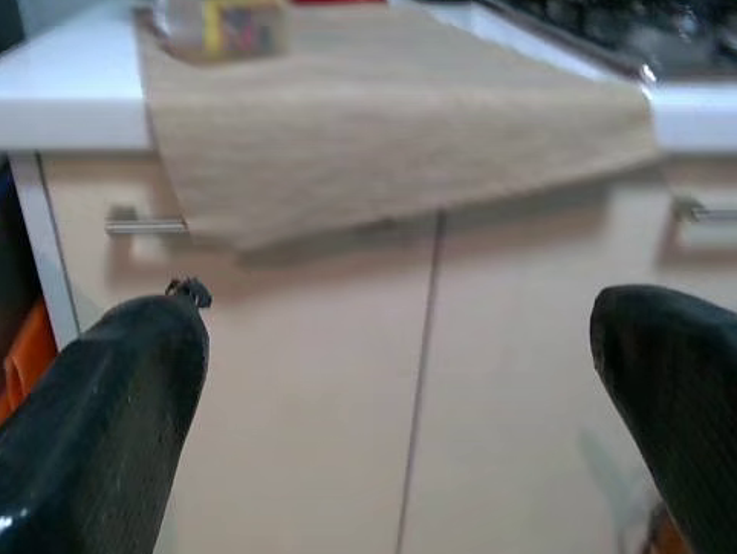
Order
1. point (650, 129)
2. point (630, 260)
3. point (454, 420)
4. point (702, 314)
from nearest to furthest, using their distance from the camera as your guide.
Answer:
point (702, 314), point (650, 129), point (630, 260), point (454, 420)

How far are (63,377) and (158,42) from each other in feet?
1.69

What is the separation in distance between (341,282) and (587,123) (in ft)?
0.71

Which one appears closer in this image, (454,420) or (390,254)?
(390,254)

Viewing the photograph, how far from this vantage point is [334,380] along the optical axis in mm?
556

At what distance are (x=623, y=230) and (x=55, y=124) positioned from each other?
430 mm

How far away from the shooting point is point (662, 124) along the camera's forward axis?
44.6 cm

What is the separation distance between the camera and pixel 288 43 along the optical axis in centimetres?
48.3

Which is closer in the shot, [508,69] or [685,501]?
[685,501]

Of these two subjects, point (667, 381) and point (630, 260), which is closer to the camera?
point (667, 381)

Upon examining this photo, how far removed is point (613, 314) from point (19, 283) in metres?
0.48

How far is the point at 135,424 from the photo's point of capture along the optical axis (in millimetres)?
72

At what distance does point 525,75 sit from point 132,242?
1.052 feet

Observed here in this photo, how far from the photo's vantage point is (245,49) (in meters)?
0.46

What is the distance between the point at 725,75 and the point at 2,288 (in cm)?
57.9

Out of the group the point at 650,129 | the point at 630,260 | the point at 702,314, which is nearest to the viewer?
the point at 702,314

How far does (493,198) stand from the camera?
0.43m

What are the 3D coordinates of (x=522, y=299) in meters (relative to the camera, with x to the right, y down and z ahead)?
(0.131, 0.019, 0.533)

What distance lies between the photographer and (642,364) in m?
0.09

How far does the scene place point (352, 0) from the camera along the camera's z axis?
0.71 meters

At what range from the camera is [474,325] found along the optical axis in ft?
1.78

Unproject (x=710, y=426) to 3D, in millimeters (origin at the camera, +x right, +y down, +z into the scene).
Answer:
(40, 18, 74)

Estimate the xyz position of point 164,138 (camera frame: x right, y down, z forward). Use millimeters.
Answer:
(-128, -87, 380)
